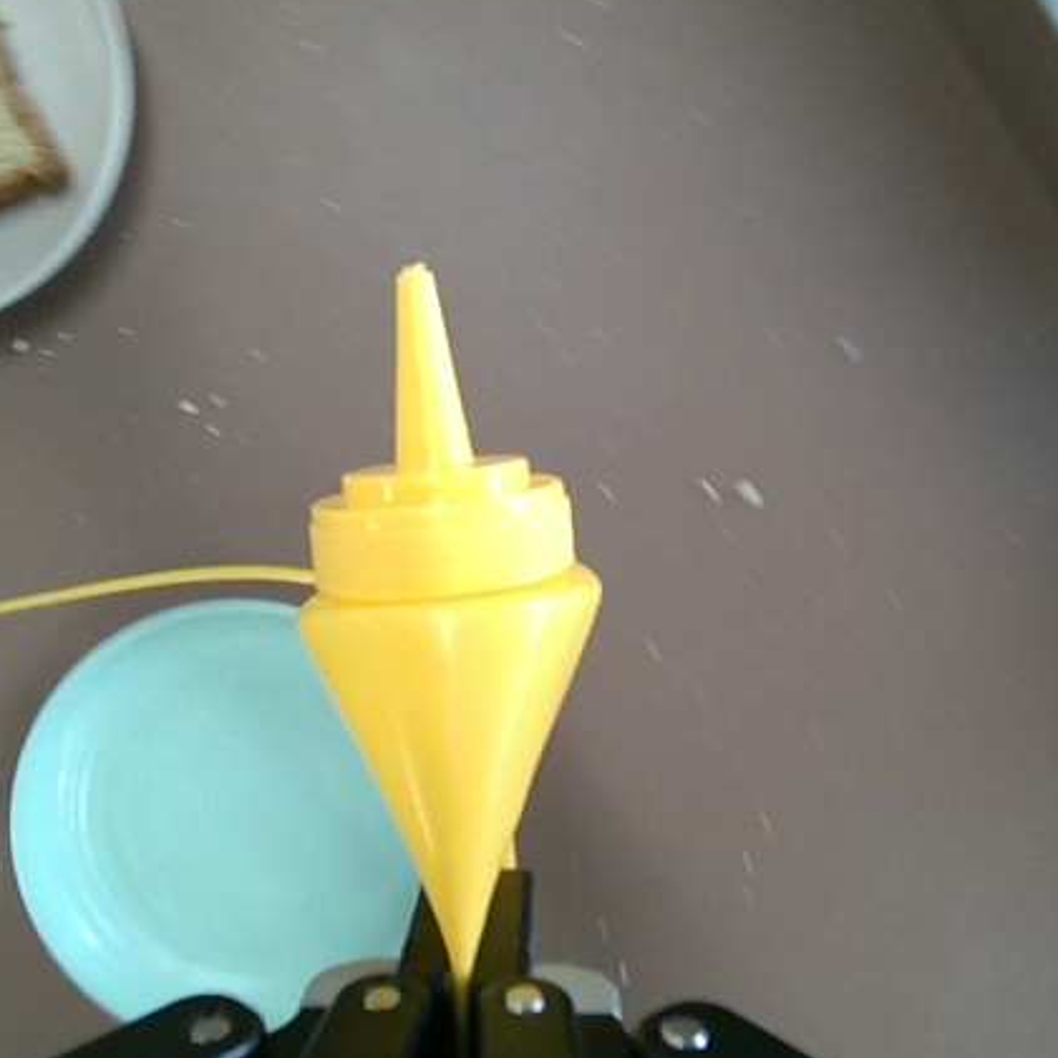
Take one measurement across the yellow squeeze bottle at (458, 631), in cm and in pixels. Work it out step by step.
True size ≈ 4.0 cm
Endpoints: (315, 585), (576, 670)
Apparent size = √((576 - 315)² + (670 - 585)²) = 274 px
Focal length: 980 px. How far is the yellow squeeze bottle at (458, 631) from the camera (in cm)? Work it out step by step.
Distance from the camera = focal length × true size / apparent size = 980 × 4.0 / 274 = 14.3 cm
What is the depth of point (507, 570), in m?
0.14
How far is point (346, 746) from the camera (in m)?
0.43
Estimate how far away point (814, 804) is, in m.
0.45
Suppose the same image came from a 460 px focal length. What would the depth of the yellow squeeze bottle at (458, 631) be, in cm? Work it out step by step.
Distance from the camera = focal length × true size / apparent size = 460 × 4.0 / 274 = 6.7 cm
